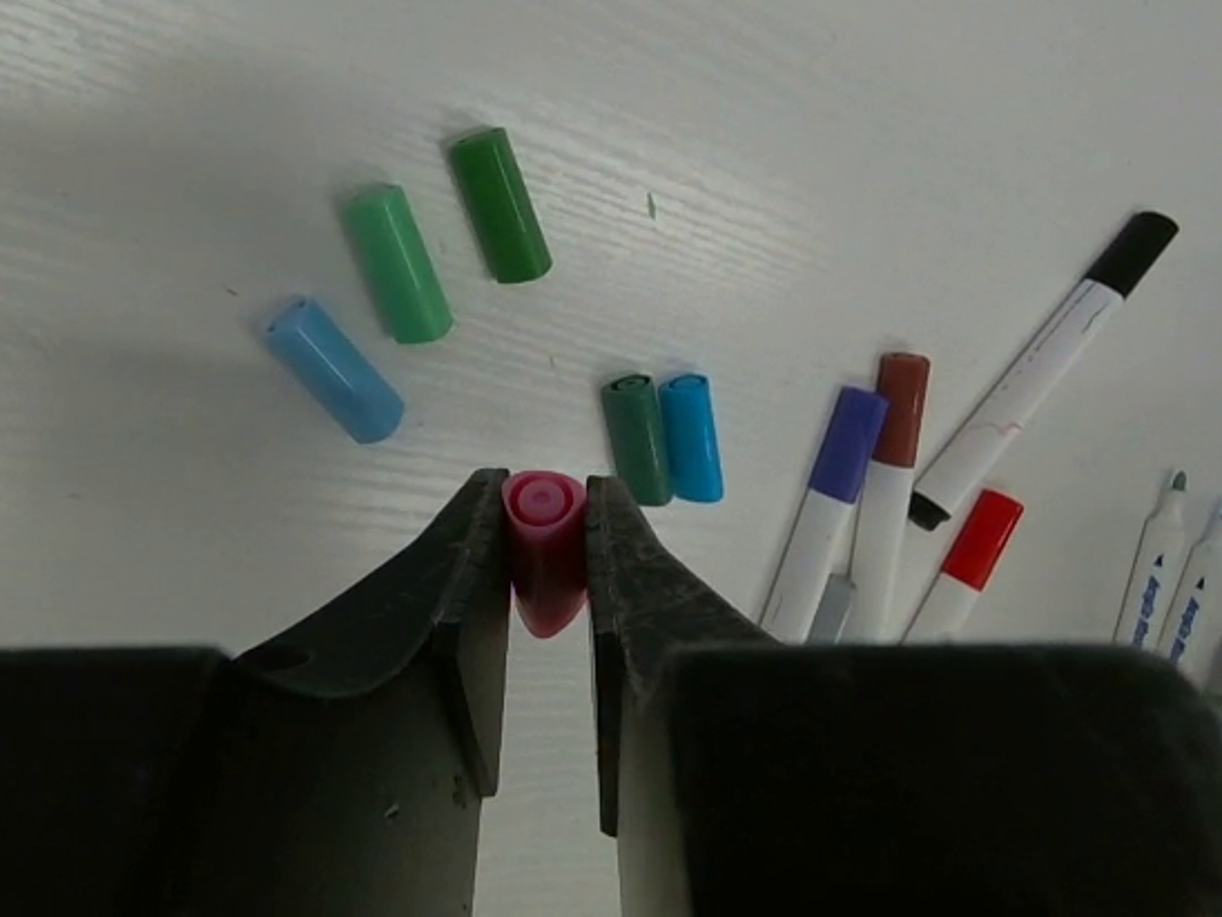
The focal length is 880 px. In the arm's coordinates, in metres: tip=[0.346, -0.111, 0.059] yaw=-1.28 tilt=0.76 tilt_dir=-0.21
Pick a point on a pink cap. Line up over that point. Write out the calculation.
Pink cap: at (545, 503)
Where the gripper would land: (466, 422)
Gap right in the picture ≈ -0.009 m, after correcting for the viewing angle (in raw pixels, the point is right of the landing spot)
Gap up in the picture ≈ 0.006 m, after correcting for the viewing angle (in raw pixels, the point is below the landing spot)
Picture right, in the arm's axes = (cos(yaw), sin(yaw)) = (cos(-1.28), sin(-1.28)) = (0.287, -0.958)
Picture up, in the arm's axes = (-sin(yaw), cos(yaw)) = (0.958, 0.287)
Move = gap right × picture right + gap up × picture up = -0.009 × (0.287, -0.958) + 0.006 × (0.958, 0.287) = (0.003, 0.010) m
Target = tip + move = (0.346, -0.111) + (0.003, 0.010) = (0.349, -0.101) m
Distance to move = √(0.003² + 0.010²) = 0.010 m
Lined up before moving (within 0.02 m)? 0.010 < 0.02, so yes
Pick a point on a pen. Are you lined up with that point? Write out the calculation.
Pen: at (957, 471)
Where the gripper would land: (466, 422)
Gap right in the picture ≈ 0.145 m
Gap up in the picture ≈ -0.032 m
Picture right, in the arm's axes = (cos(yaw), sin(yaw)) = (cos(-1.28), sin(-1.28)) = (0.287, -0.958)
Picture up, in the arm's axes = (-sin(yaw), cos(yaw)) = (0.958, 0.287)
Move = gap right × picture right + gap up × picture up = 0.145 × (0.287, -0.958) + (-0.032) × (0.958, 0.287) = (0.011, -0.148) m
Target = tip + move = (0.346, -0.111) + (0.011, -0.148) = (0.357, -0.259) m
Distance to move = √(0.011² + (-0.148)²) = 0.148 m
Lined up (within 0.02 m)? 0.148 ≥ 0.02, so no
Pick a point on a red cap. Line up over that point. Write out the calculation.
Red cap: at (986, 532)
Where the gripper would land: (466, 422)
Gap right in the picture ≈ 0.164 m
Gap up in the picture ≈ -0.055 m
Picture right, in the arm's axes = (cos(yaw), sin(yaw)) = (cos(-1.28), sin(-1.28)) = (0.287, -0.958)
Picture up, in the arm's axes = (-sin(yaw), cos(yaw)) = (0.958, 0.287)
Move = gap right × picture right + gap up × picture up = 0.164 × (0.287, -0.958) + (-0.055) × (0.958, 0.287) = (-0.006, -0.173) m
Target = tip + move = (0.346, -0.111) + (-0.006, -0.173) = (0.340, -0.284) m
Distance to move = √((-0.006)² + (-0.173)²) = 0.173 m
Lined up before moving (within 0.02 m)? 0.173 ≥ 0.02, so no
